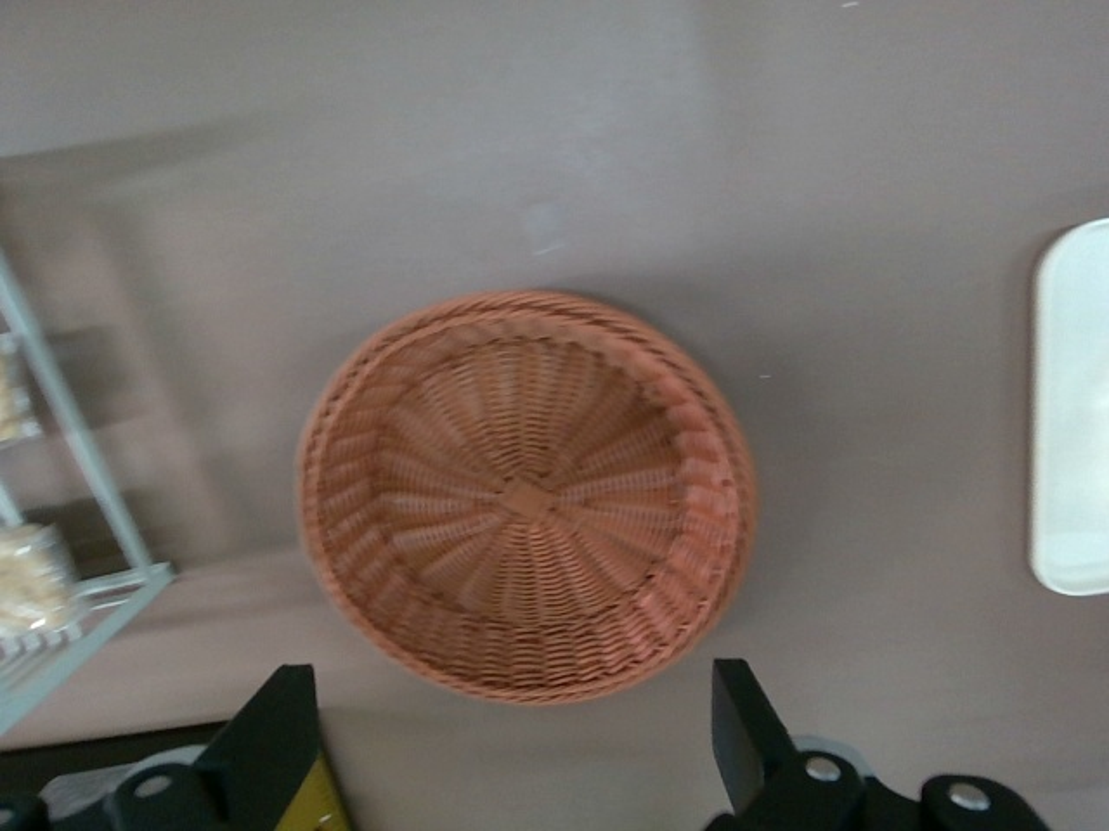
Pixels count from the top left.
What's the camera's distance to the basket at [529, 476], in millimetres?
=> 467 millimetres
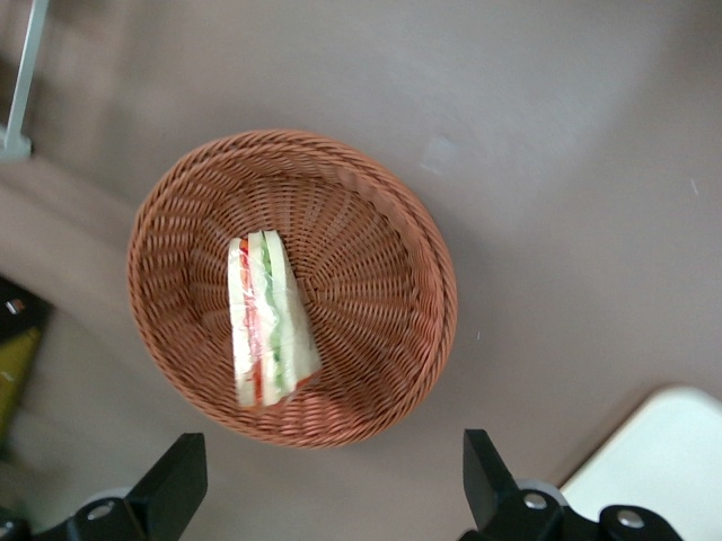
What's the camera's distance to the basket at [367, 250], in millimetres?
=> 400 millimetres
